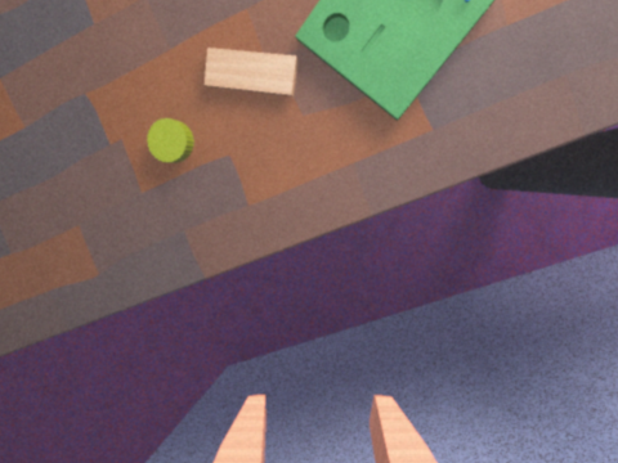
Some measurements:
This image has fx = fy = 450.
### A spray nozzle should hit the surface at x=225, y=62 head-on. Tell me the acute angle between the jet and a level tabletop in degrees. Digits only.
90

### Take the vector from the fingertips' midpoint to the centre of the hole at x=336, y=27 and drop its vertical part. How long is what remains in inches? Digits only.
7.7

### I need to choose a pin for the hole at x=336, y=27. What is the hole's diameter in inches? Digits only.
0.9

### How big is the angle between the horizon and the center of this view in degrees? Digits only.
79

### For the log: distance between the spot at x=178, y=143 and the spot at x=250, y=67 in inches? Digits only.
3.8

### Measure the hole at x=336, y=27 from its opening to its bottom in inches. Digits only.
0.5

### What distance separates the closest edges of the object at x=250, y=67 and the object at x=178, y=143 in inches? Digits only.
1.7

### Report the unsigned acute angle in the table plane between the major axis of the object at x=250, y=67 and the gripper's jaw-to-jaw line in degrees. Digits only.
8

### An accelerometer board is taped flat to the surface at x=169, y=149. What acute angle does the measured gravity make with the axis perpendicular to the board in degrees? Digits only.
0

